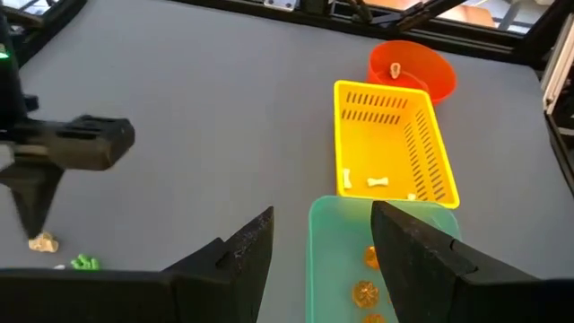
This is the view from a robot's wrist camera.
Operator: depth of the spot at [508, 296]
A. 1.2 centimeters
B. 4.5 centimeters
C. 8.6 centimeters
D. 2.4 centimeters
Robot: B
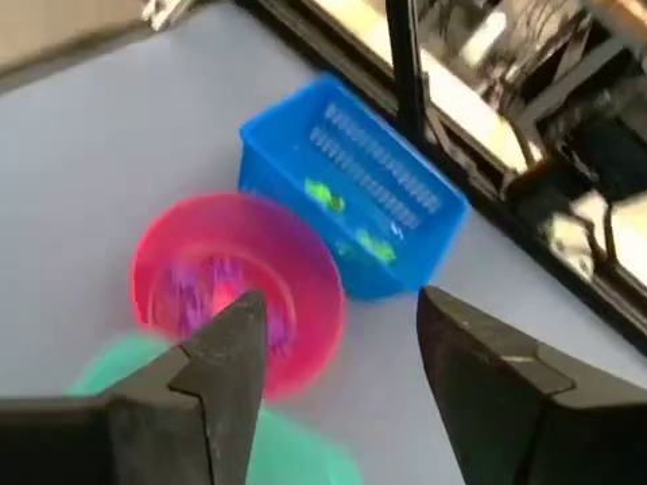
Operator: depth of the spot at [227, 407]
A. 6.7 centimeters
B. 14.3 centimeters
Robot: A
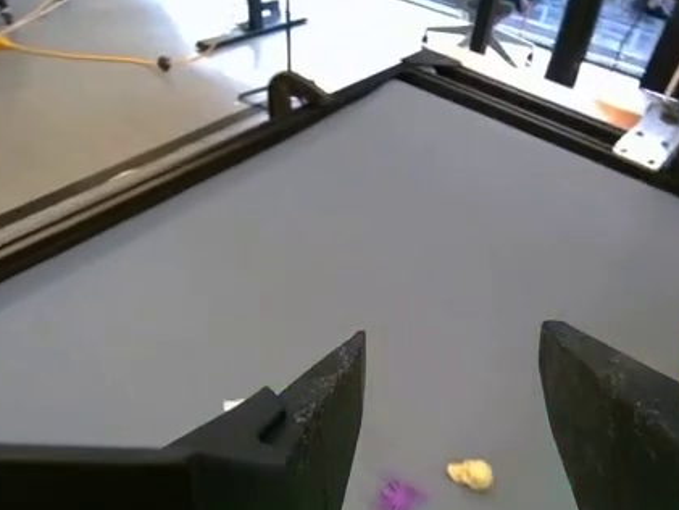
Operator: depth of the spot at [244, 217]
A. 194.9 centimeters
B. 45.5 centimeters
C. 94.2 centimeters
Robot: B
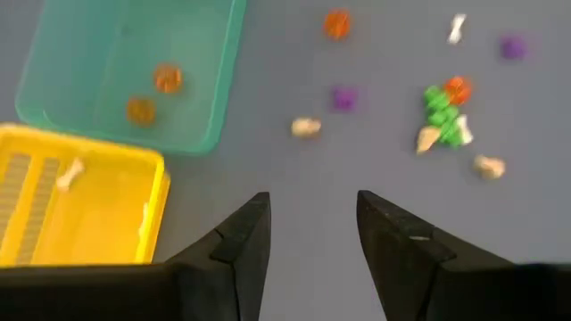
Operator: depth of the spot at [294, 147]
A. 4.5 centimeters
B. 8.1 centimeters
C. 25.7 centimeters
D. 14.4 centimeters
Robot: C
